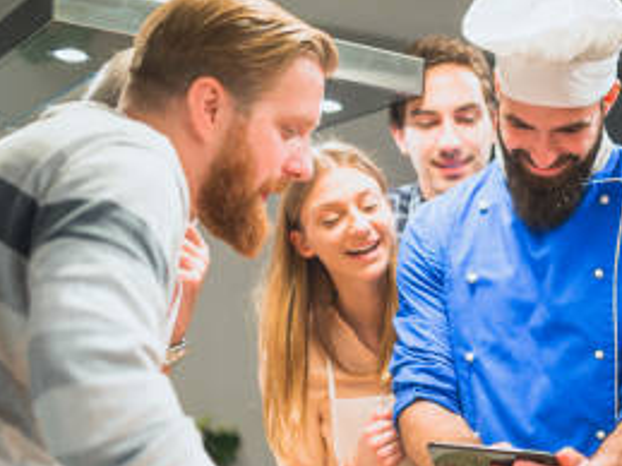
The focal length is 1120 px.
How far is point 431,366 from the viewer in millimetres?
2086

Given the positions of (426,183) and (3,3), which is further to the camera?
(3,3)

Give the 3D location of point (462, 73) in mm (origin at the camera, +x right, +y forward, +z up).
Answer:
(412, 3073, 433)

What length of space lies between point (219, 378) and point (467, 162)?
3.33m

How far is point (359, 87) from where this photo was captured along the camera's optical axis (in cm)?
239

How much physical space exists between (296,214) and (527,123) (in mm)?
677

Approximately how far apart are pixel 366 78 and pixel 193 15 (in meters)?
0.82

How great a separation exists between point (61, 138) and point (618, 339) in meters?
1.10

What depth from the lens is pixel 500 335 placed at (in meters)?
2.08

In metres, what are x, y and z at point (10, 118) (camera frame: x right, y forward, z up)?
(-0.76, 3.08, 0.29)

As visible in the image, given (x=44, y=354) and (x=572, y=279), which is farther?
(x=572, y=279)

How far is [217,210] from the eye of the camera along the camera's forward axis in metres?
1.57

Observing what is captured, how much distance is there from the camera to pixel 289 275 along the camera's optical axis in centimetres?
261

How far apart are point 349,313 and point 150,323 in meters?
1.45

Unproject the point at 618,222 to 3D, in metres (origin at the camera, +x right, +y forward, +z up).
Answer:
(0.58, 2.07, 0.02)

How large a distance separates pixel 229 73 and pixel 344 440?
3.83 ft

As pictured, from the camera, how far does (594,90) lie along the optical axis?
2.10m

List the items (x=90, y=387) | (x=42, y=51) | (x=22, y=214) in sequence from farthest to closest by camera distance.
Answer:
(x=42, y=51)
(x=22, y=214)
(x=90, y=387)

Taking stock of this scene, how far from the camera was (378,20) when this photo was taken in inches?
253

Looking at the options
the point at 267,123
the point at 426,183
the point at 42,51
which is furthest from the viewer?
the point at 426,183

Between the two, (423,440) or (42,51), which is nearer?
(423,440)

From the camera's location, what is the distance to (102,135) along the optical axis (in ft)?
4.30

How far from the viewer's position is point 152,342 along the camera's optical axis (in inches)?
45.4
